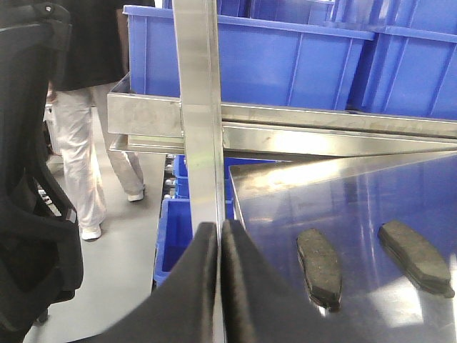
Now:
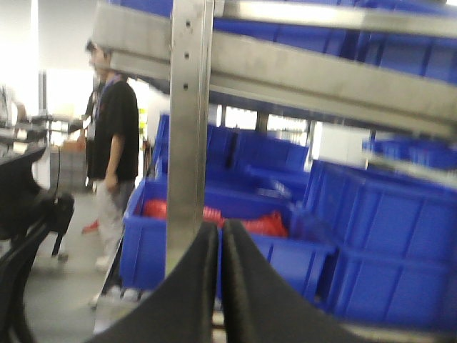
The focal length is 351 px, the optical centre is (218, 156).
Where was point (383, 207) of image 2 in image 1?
out of view
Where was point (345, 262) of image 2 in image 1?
[385, 46]
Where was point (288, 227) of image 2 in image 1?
hidden
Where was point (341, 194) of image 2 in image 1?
out of view
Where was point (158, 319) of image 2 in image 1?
on the gripper
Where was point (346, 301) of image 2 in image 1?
[386, 94]
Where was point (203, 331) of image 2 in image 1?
on the gripper
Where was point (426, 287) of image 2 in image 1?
out of view
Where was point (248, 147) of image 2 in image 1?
out of view
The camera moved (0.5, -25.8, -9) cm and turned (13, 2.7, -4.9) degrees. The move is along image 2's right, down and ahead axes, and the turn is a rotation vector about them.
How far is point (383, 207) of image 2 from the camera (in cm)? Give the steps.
Same point in image 1: out of view, so can't triangulate
Depth ≈ 75.6 cm
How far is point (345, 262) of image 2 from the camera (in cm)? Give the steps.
Same point in image 1: (385, 46)
Lens distortion: small
With the camera's turn undone = (385, 46) rotated by (-13, -2.7, 4.9) degrees = (364, 143)
Shift in y = 143 - 262 = -119 px
Pixels from centre = 143 - 156 = -13 px
Depth = (focal length × move down - pixels from centre × move ahead) / shift = (351 × (-25.8) - (-13) × (-9)) / (-119) = (-9055.8 - 117) / (-119) = -9172.8 / (-119) = 77.1 cm
